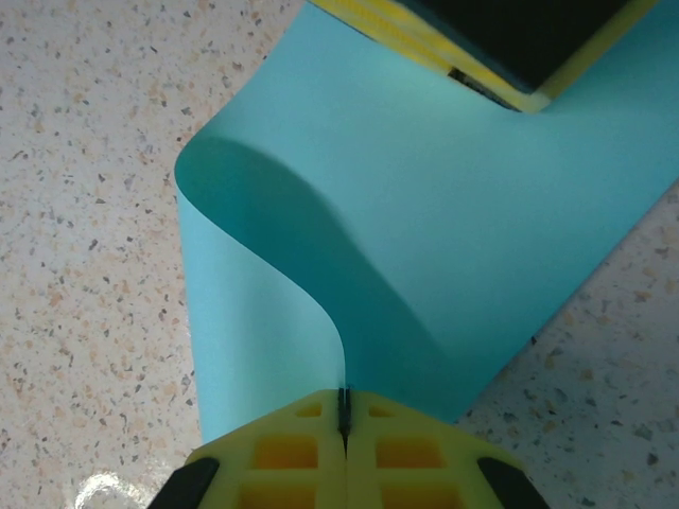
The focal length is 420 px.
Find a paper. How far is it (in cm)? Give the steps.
Location: (368, 206)
Edges: (180, 223), (639, 218)
Apparent size = √((639 − 180)² + (223 − 218)²) = 459 px
Physical size ≈ 11.3 cm
Distance = focal length × physical size ÷ apparent size = 420 × 11.3 ÷ 459 = 10.3 cm
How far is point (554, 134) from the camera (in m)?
0.09
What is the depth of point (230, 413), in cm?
10.9
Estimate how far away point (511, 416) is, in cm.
9.6
